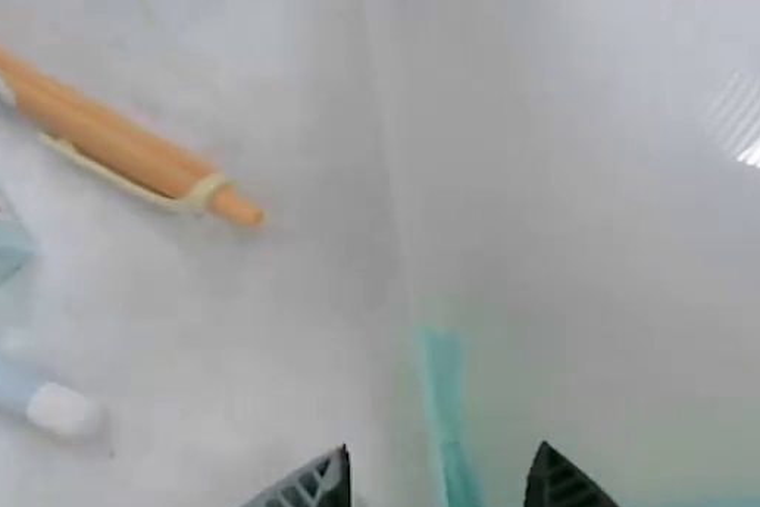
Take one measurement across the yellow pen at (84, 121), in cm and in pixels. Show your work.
Real size ≈ 1.5 cm
Opposite edges: (66, 155), (96, 101)
Size in the image = √((96 - 66)² + (155 - 101)²) = 62 px
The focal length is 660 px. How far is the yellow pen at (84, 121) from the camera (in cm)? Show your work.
Distance = focal length · real size / size in the image = 660 · 1.5 / 62 = 16.0 cm
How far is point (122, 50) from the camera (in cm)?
16.6
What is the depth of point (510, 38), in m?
0.151
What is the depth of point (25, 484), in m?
0.177
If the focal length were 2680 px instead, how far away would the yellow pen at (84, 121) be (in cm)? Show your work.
Distance = focal length · real size / size in the image = 2680 · 1.5 / 62 = 64.8 cm
